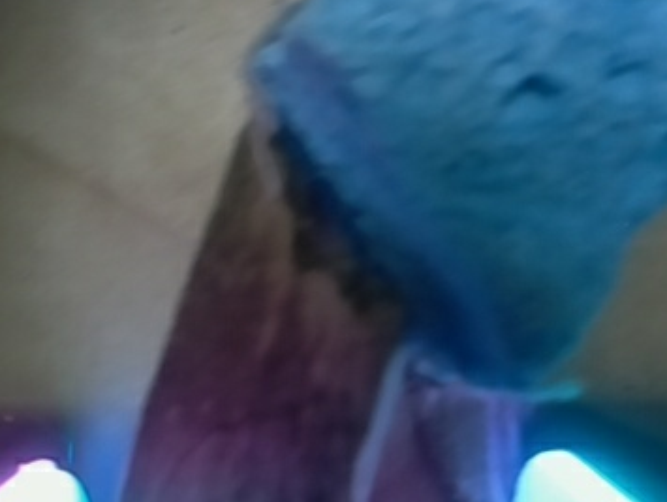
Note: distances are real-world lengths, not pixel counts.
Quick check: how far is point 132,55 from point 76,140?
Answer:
It comes to 1.0 centimeters.
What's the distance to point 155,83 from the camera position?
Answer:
Approximately 5.6 centimeters.
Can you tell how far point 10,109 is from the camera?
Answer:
Its depth is about 5.6 centimeters.
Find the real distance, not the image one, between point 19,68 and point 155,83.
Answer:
approx 1.3 centimeters
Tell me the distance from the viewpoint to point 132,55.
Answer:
Approximately 5.6 centimeters.
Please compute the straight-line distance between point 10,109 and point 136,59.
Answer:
About 1.3 centimeters apart.
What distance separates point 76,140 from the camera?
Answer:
5.6 centimeters from the camera.
